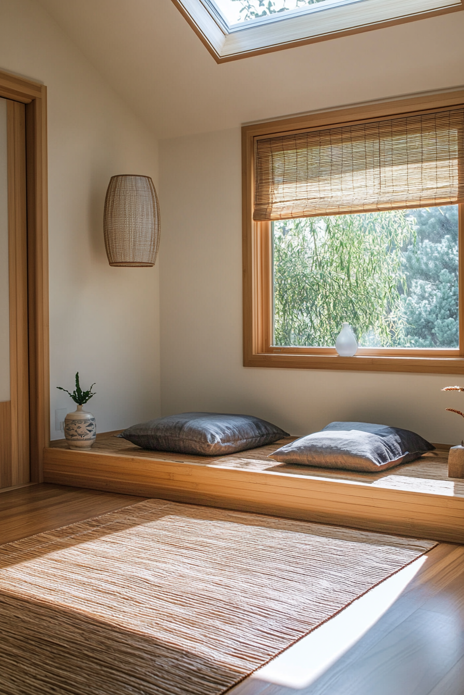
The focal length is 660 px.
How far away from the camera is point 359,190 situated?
3918 millimetres

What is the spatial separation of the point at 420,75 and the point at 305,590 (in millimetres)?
2798

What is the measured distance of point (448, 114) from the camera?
363 centimetres

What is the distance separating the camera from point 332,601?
2.08 meters

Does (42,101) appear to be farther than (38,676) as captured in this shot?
Yes

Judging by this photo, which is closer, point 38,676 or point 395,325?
point 38,676

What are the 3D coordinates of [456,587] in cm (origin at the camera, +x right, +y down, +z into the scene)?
(74, 79, 217)

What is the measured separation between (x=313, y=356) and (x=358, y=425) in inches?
27.8

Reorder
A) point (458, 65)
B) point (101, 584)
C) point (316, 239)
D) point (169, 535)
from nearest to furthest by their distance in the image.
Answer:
point (101, 584) < point (169, 535) < point (458, 65) < point (316, 239)

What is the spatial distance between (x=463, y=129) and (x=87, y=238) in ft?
7.48

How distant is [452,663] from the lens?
66.4 inches

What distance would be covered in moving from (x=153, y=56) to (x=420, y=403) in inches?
101

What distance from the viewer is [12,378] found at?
371 centimetres

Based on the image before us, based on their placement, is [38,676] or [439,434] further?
[439,434]

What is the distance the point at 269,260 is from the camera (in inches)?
169

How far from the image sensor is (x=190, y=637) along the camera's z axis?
183cm

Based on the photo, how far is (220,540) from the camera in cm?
269

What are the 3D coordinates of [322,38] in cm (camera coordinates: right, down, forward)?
(48, -164, 350)

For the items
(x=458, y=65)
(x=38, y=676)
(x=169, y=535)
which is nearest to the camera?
(x=38, y=676)

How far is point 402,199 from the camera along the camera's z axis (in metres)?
3.78

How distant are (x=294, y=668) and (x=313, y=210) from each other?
2.93 meters

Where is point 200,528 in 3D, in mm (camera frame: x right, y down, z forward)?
(-136, 784, 2863)

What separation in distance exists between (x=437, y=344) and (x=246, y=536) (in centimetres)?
172
